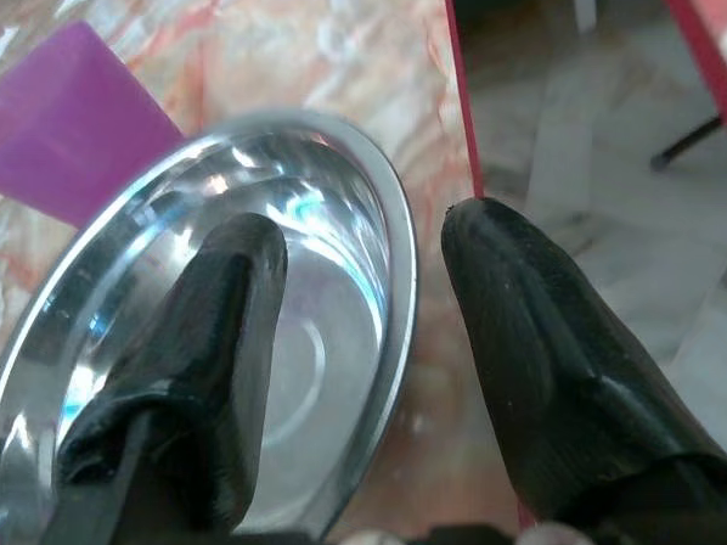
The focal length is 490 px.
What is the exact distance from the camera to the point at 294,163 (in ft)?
0.52

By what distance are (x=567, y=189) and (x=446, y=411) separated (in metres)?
0.85

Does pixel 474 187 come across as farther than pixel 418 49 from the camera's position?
No

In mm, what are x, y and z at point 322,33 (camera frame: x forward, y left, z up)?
(254, 21, 125)

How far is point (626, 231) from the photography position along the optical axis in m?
0.85

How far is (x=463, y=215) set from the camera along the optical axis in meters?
0.09

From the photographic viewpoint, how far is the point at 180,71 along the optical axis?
0.32m

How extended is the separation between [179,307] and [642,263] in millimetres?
920

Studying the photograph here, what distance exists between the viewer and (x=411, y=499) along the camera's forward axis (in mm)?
115

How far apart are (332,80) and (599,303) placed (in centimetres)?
19.5

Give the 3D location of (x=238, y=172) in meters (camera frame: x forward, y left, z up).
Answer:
(0.174, 0.044, 0.036)

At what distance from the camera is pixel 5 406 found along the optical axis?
15.5 centimetres

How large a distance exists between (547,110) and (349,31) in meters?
0.80

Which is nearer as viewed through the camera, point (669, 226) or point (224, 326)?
point (224, 326)

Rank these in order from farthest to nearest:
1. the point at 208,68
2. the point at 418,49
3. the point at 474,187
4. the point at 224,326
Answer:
the point at 208,68
the point at 418,49
the point at 474,187
the point at 224,326

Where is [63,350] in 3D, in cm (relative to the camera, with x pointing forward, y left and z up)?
(17.5, 10.7, -2.8)

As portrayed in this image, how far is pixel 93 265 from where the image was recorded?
18.2 cm

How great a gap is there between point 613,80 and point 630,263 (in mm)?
343

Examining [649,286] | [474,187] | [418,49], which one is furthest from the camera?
[649,286]

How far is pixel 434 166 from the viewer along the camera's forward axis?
16.8 centimetres

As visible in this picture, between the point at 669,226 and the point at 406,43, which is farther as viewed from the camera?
the point at 669,226

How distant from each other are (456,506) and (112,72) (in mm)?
194

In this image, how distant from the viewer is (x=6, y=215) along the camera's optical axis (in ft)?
1.09
